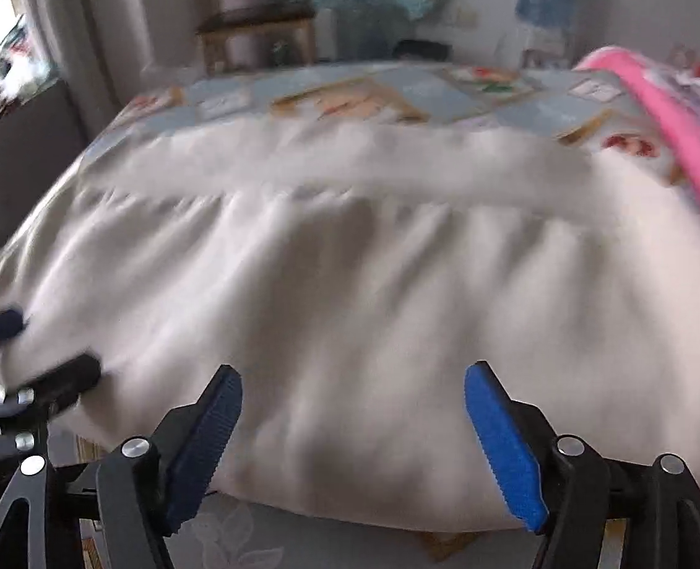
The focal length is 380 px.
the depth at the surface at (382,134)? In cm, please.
Around 24.1 centimetres.
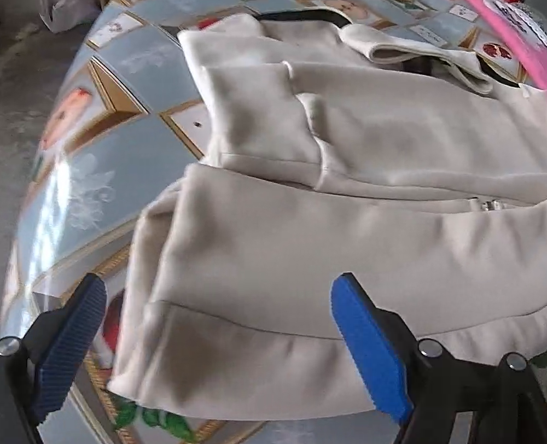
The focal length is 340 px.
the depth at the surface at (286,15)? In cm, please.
Around 31.9 centimetres.
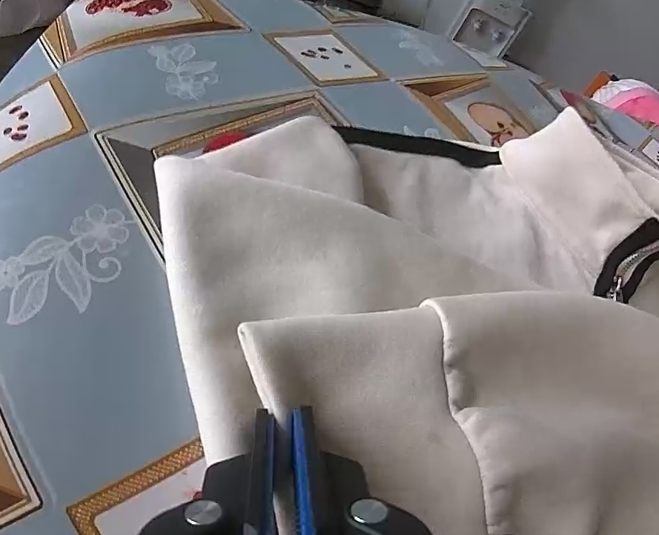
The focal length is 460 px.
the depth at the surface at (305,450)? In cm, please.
Around 9.6 centimetres.
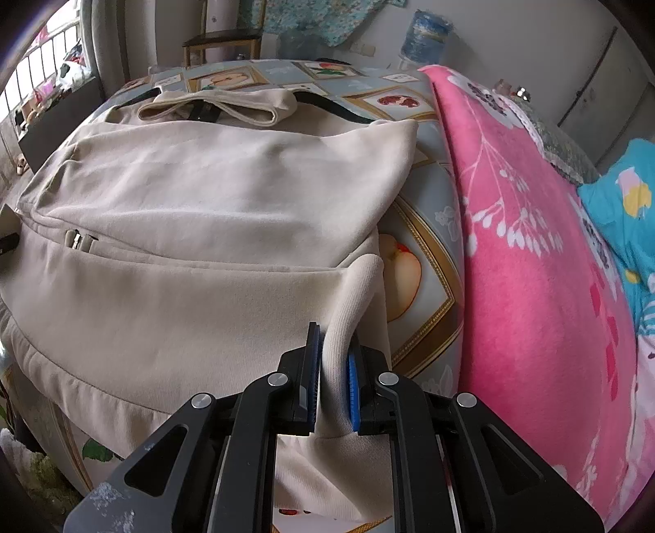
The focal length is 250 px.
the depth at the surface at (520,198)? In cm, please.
Around 22.9 centimetres.
